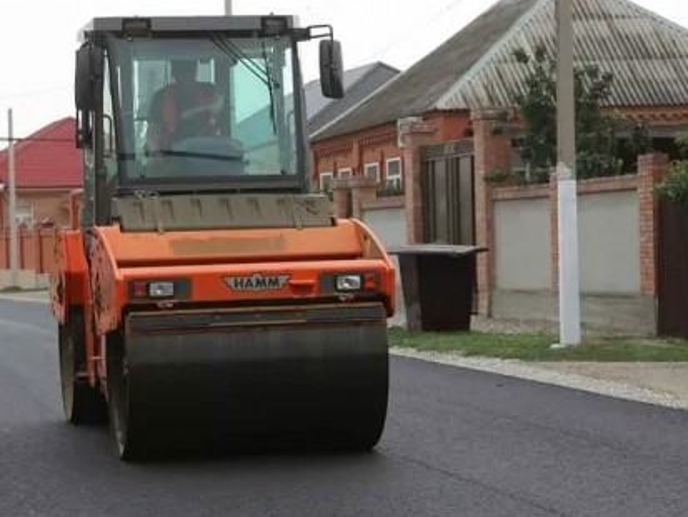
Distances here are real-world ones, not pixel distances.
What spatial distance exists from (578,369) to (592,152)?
11.9 meters

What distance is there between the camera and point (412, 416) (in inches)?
467

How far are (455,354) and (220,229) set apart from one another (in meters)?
9.67

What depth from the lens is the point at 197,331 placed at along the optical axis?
8.80 metres

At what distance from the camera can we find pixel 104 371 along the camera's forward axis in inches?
395

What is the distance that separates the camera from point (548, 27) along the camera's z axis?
36.4 meters

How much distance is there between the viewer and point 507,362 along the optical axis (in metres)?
17.5

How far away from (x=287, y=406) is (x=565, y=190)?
10802 millimetres

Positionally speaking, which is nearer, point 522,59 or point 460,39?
point 522,59

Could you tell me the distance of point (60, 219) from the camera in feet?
220

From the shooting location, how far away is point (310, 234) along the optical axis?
9.41 meters

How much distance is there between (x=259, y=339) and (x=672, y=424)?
393 cm

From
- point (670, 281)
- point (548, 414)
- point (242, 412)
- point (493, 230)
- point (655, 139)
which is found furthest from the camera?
point (655, 139)

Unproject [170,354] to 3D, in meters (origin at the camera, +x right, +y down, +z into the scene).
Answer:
(-1.02, 0.56, 8.74)

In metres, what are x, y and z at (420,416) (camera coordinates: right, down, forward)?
(0.61, 1.25, 11.87)

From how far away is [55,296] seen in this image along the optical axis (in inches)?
460

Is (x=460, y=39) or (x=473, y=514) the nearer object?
(x=473, y=514)

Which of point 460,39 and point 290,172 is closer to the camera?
point 290,172

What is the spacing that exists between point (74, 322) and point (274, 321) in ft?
9.57

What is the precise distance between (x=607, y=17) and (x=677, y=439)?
1117 inches

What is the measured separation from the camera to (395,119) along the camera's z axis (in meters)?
35.8

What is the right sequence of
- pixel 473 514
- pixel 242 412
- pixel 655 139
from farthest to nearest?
pixel 655 139 → pixel 242 412 → pixel 473 514

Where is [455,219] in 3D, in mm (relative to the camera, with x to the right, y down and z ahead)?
(2024, -712, 27186)
